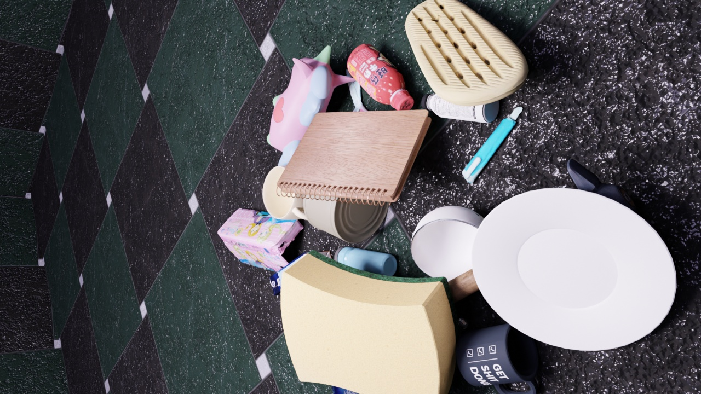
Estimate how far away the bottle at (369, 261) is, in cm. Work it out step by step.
Opposite edges: (334, 255), (397, 266)
Real size parallel to the image plane ≈ 10.9 cm
Size in pixels = √((397 − 334)² + (266 − 255)²) = 64 px
Focal length ≈ 500 px
Depth = focal length × real size ÷ size in pixels = 500 × 10.9 ÷ 64 = 85.2 cm
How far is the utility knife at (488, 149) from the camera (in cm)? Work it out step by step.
Opposite edges: (518, 106), (465, 179)
Real size parallel to the image plane ≈ 12.4 cm
Size in pixels = √((518 − 465)² + (179 − 106)²) = 90 px
Depth = focal length × real size ÷ size in pixels = 500 × 12.4 ÷ 90 = 68.9 cm
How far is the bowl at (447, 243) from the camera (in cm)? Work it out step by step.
Opposite edges: (447, 206), (447, 280)
Real size parallel to the image plane ≈ 10.3 cm
Size in pixels = 280 − 206 = 74 px
Depth = focal length × real size ÷ size in pixels = 500 × 10.3 ÷ 74 = 69.6 cm
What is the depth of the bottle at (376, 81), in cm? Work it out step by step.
Opposite edges: (352, 51), (410, 109)
Real size parallel to the image plane ≈ 13.3 cm
Size in pixels = √((410 − 352)² + (109 − 51)²) = 82 px
Depth = focal length × real size ÷ size in pixels = 500 × 13.3 ÷ 82 = 81.1 cm
